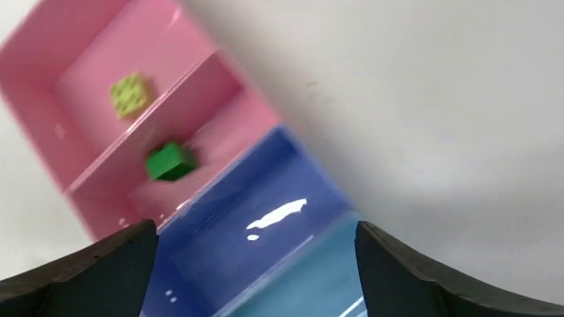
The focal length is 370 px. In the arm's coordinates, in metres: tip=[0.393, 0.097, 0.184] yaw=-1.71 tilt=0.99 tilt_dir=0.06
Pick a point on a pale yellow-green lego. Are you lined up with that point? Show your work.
Pale yellow-green lego: at (130, 94)
Where the gripper would land if it went straight down: (322, 223)
Gap right in the image ≈ -0.171 m
Gap up in the image ≈ 0.117 m
Image right, in the arm's axes = (cos(yaw), sin(yaw)) = (cos(-1.71), sin(-1.71)) = (-0.139, -0.990)
Image up, in the arm's axes = (-sin(yaw), cos(yaw)) = (0.990, -0.139)
Move = gap right × image right + gap up × image up = -0.171 × (-0.139, -0.990) + 0.117 × (0.990, -0.139) = (0.140, 0.153) m
Goal = tip + move = (0.393, 0.097) + (0.140, 0.153) = (0.533, 0.250) m
Distance to move = √(0.140² + 0.153²) = 0.207 m
Lined up (within 0.02 m)? 0.207 ≥ 0.02, so no
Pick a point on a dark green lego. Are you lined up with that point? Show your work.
Dark green lego: at (168, 163)
Where the gripper would land if it went straight down: (322, 223)
Gap right in the image ≈ -0.123 m
Gap up in the image ≈ 0.050 m
Image right, in the arm's axes = (cos(yaw), sin(yaw)) = (cos(-1.71), sin(-1.71)) = (-0.139, -0.990)
Image up, in the arm's axes = (-sin(yaw), cos(yaw)) = (0.990, -0.139)
Move = gap right × image right + gap up × image up = -0.123 × (-0.139, -0.990) + 0.050 × (0.990, -0.139) = (0.067, 0.115) m
Goal = tip + move = (0.393, 0.097) + (0.067, 0.115) = (0.460, 0.212) m
Distance to move = √(0.067² + 0.115²) = 0.133 m
Lined up (within 0.02 m)? 0.133 ≥ 0.02, so no
